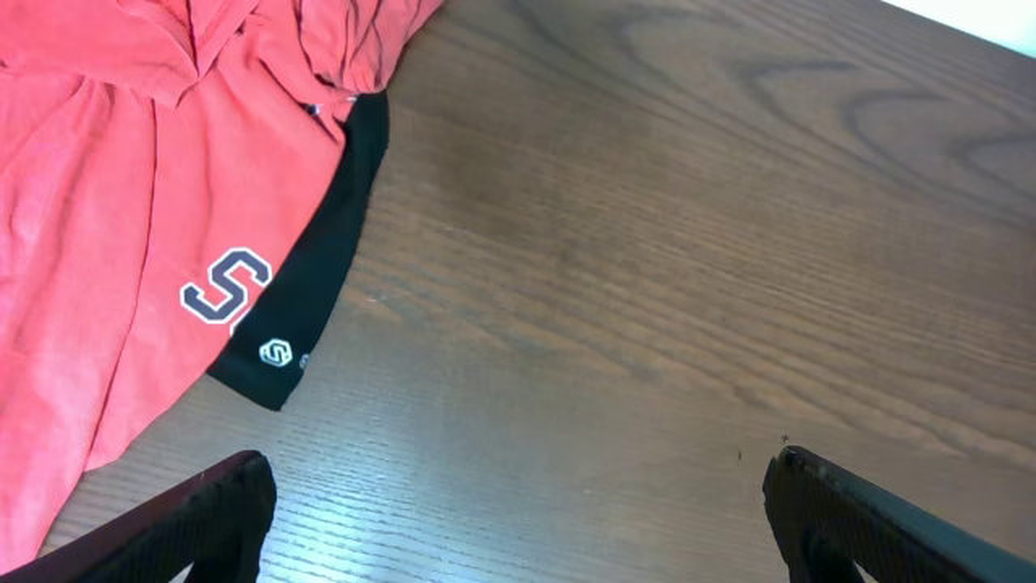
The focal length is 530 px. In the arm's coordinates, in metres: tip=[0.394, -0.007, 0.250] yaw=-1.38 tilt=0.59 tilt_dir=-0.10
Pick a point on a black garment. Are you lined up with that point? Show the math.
Black garment: at (264, 357)
Spot straight below the gripper: (446, 383)
Error right in the picture ≈ -0.112 m
Error up in the picture ≈ 0.017 m
Picture right, in the arm's axes = (cos(yaw), sin(yaw)) = (cos(-1.38), sin(-1.38)) = (0.190, -0.982)
Picture up, in the arm's axes = (-sin(yaw), cos(yaw)) = (0.982, 0.190)
Move = error right × picture right + error up × picture up = -0.112 × (0.190, -0.982) + 0.017 × (0.982, 0.190) = (-0.005, 0.113) m
New position = tip + move = (0.394, -0.007) + (-0.005, 0.113) = (0.389, 0.106) m
Distance to move = √((-0.005)² + 0.113²) = 0.113 m
Lined up (within 0.02 m)? 0.113 ≥ 0.02, so no
